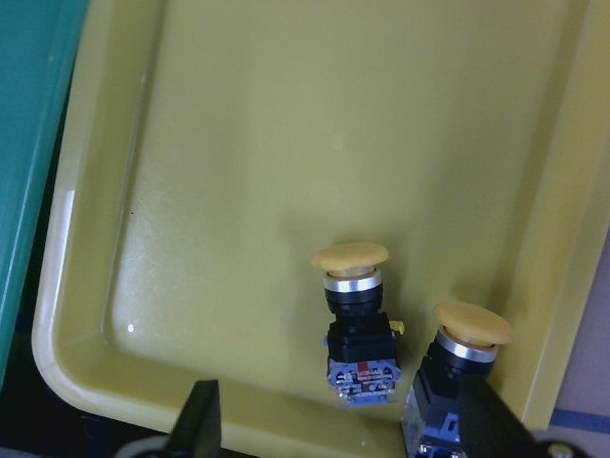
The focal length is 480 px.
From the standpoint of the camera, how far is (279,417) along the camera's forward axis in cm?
25.2

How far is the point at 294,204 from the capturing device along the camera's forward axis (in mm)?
255

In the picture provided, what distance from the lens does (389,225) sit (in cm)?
25.3

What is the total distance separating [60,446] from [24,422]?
0.03 metres

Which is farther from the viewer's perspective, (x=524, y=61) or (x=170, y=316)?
(x=170, y=316)

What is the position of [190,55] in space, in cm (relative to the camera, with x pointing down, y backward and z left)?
(-9.1, -25.0, 6.0)

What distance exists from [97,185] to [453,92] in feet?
0.62

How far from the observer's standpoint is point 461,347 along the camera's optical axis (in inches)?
8.62

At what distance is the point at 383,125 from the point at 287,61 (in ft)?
0.20

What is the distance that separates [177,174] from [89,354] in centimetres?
10.8

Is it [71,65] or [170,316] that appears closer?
[71,65]

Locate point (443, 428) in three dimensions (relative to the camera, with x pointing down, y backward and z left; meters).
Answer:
(0.095, -0.227, -0.066)

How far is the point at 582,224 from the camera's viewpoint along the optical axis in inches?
8.69

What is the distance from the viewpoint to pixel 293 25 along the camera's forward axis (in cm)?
24.6

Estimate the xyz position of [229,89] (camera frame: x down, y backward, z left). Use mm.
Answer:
(-74, -251, 40)

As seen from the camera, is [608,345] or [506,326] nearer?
[506,326]

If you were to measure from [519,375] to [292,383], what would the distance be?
0.387 feet

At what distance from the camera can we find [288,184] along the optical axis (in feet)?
0.83

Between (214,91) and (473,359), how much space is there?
185 mm

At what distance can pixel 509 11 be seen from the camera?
0.24 meters

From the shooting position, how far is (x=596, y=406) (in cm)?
25.6
